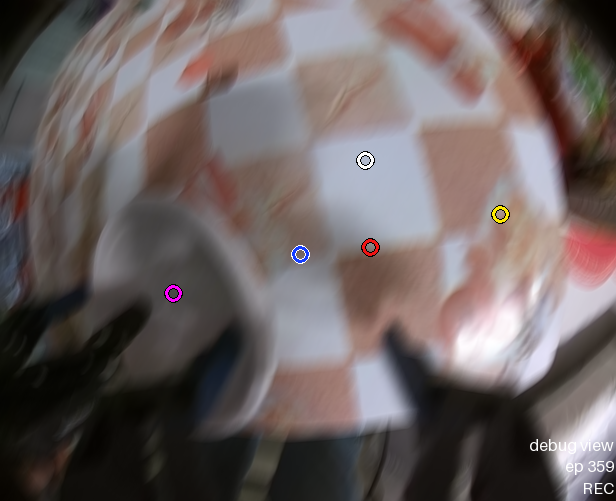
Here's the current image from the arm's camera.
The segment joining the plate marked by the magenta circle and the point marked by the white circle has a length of 141 millimetres.
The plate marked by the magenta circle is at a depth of 136 millimetres.
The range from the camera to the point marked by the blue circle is 132 millimetres.
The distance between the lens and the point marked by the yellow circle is 105 millimetres.
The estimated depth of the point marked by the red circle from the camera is 125 millimetres.
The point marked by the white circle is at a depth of 118 millimetres.
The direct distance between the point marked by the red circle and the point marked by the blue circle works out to 39 millimetres.
